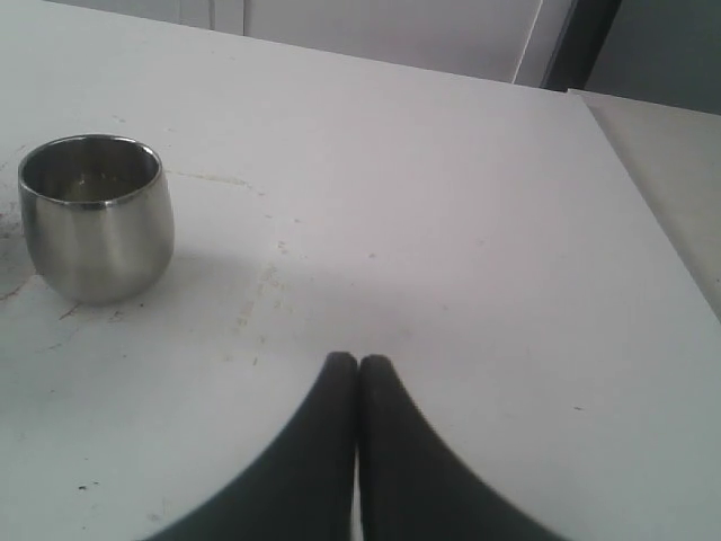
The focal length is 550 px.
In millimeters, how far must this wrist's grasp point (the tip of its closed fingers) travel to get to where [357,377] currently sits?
14

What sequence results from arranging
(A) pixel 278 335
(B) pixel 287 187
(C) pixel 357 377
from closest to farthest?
(C) pixel 357 377 → (A) pixel 278 335 → (B) pixel 287 187

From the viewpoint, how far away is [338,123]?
1.897ft

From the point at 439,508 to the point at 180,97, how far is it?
0.560 meters

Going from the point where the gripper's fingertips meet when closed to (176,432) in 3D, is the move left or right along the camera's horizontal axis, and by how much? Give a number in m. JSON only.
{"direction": "left", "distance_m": 0.094}

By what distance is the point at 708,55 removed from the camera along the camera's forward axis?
825 mm

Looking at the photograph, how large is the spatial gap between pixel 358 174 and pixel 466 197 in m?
0.101

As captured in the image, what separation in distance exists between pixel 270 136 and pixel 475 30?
0.450 meters

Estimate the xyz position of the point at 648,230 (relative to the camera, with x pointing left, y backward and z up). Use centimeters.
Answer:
(-26.2, -50.8, 1.3)

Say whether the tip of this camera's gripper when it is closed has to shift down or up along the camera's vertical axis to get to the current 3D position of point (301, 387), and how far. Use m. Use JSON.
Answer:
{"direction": "down", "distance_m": 0.047}

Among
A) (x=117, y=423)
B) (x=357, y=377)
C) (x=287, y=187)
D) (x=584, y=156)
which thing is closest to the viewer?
(x=357, y=377)

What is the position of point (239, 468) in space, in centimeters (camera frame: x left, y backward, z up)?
(5.8, -27.2, -10.8)

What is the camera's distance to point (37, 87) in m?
0.527

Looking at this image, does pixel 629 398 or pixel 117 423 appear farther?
pixel 629 398

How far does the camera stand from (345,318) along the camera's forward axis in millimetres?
363

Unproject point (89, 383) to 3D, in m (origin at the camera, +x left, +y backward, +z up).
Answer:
(0.141, -0.294, -0.073)

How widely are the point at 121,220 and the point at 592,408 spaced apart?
0.292 meters

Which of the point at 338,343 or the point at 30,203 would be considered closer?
the point at 30,203

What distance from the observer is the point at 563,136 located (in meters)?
0.639

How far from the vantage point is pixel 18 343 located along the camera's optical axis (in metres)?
0.306

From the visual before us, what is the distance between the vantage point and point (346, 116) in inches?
23.34

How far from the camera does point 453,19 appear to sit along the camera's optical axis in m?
0.820

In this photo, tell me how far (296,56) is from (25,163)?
460 mm

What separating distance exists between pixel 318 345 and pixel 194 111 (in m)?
0.311

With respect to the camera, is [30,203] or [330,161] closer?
[30,203]

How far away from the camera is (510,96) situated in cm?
71.1

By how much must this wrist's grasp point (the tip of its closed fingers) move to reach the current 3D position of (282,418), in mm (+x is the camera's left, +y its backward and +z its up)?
(43, -177, -59)
